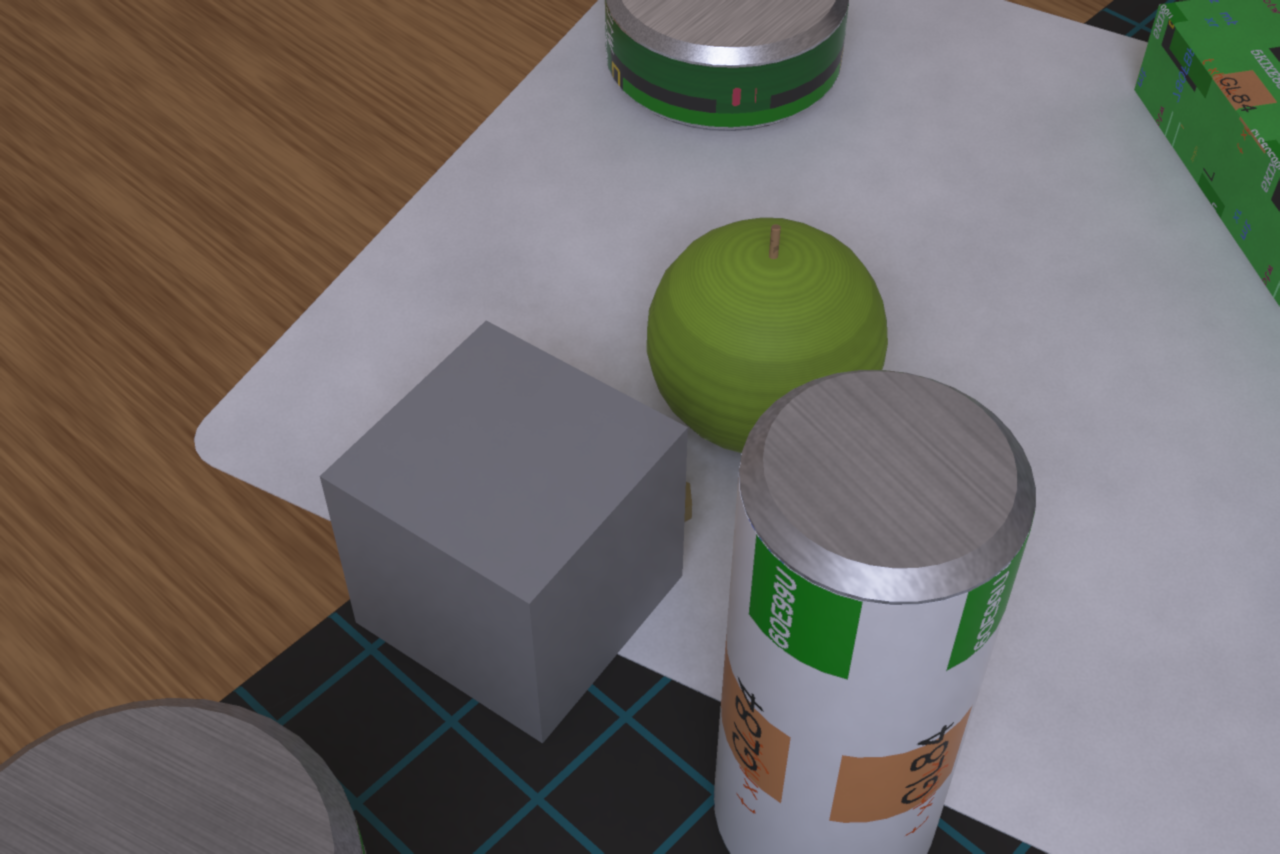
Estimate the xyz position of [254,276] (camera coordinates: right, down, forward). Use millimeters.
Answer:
(-389, -152, 1593)

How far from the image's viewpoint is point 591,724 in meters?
0.399

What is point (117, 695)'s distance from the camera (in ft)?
4.200

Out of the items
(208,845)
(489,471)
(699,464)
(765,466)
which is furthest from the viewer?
(699,464)

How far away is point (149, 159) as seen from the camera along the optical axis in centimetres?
170.9

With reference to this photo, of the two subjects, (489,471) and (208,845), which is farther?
(489,471)

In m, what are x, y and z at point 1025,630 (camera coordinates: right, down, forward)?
(0.102, 0.054, 0.417)

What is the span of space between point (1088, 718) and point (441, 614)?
0.541ft

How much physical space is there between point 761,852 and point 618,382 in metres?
0.165

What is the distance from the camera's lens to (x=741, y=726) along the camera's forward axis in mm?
327

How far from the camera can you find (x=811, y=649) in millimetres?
285

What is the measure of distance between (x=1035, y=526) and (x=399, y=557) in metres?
0.179

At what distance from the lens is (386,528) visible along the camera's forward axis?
1.204 ft

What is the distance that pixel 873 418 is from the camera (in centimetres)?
28.8

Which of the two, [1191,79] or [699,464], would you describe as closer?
[699,464]

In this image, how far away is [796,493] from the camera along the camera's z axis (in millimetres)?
277

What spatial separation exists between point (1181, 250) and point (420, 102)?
1.366 metres
